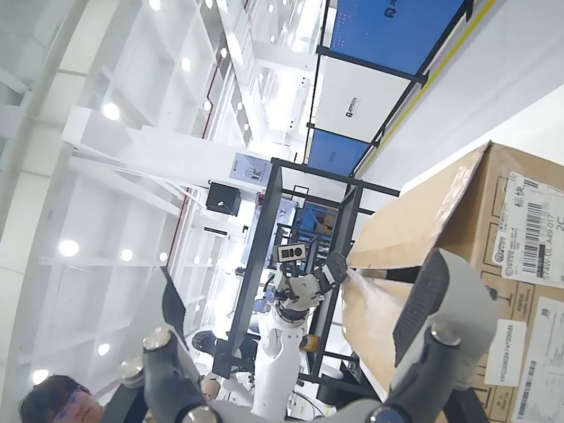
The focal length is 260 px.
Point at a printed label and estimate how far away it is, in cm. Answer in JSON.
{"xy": [505, 357], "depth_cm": 18.4}
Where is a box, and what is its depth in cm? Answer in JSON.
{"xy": [545, 234], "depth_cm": 19.4}
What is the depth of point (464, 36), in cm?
205.2
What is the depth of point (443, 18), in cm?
208.9
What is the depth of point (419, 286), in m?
0.094
